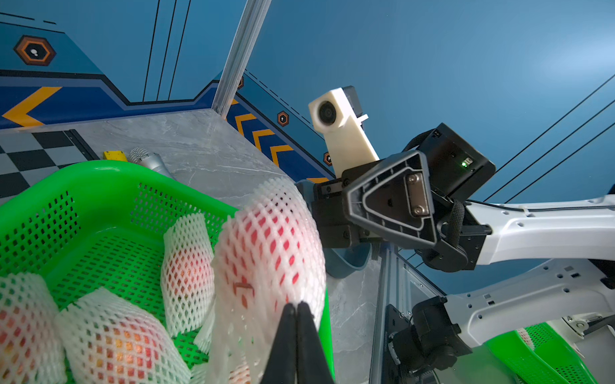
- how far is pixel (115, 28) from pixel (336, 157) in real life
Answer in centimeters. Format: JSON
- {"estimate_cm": 48.9}
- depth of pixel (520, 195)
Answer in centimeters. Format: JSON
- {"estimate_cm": 57.5}
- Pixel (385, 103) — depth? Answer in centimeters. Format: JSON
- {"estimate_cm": 61.1}
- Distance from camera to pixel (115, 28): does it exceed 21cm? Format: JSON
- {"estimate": true}
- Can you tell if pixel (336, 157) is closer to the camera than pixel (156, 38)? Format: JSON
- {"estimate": true}
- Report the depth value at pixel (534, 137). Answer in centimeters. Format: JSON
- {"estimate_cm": 53.1}
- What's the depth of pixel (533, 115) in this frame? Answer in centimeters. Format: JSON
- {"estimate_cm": 52.0}
